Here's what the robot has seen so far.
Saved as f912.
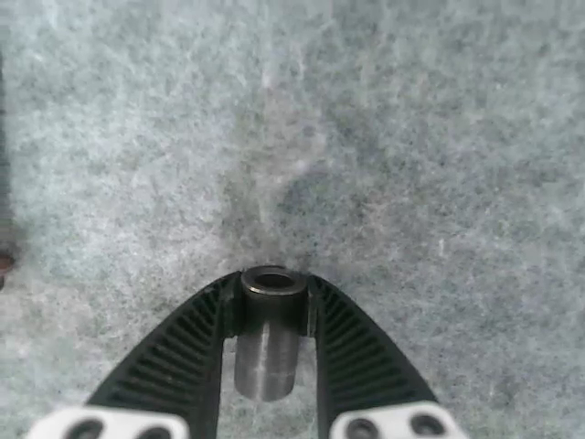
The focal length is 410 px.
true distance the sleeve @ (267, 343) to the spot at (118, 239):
5.6cm.
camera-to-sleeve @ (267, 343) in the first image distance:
11.2cm.
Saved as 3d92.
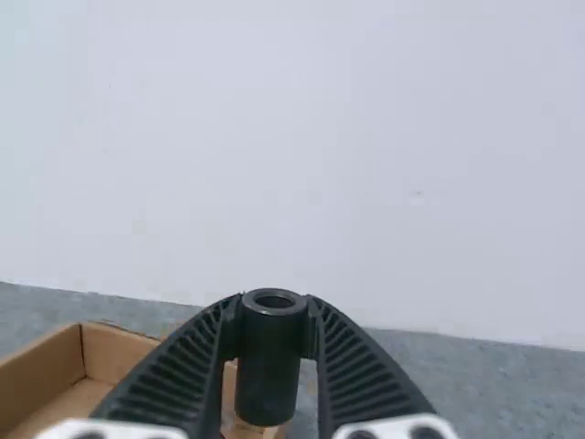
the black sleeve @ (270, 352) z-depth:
11.4cm.
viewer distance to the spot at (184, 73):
32.6cm.
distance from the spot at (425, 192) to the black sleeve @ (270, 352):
25.3cm.
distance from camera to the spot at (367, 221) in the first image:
12.0cm.
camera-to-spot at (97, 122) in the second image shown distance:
34.2cm.
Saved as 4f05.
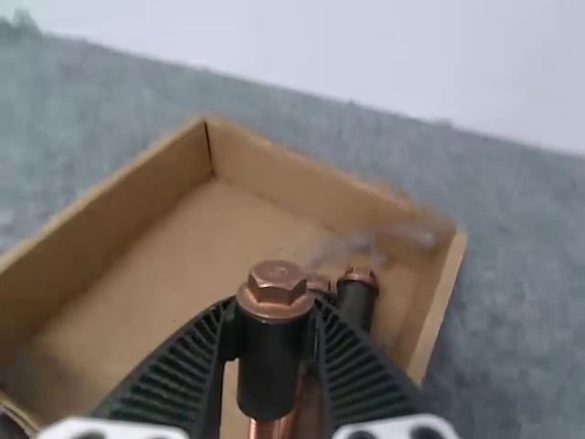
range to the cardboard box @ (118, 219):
20.3cm.
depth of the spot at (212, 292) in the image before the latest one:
37.6cm.
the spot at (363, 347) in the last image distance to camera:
9.7cm.
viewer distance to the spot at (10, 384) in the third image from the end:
13.9cm.
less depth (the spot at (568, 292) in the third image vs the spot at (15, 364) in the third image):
The spot at (15, 364) in the third image.
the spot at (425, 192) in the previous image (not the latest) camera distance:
33.4cm.
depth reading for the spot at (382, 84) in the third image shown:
29.6cm.
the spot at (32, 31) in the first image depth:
11.2cm.
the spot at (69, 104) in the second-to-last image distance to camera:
34.0cm.
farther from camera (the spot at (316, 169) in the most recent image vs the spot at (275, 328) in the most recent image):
The spot at (316, 169) in the most recent image.
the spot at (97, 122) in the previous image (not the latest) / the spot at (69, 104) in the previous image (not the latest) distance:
2.7cm.
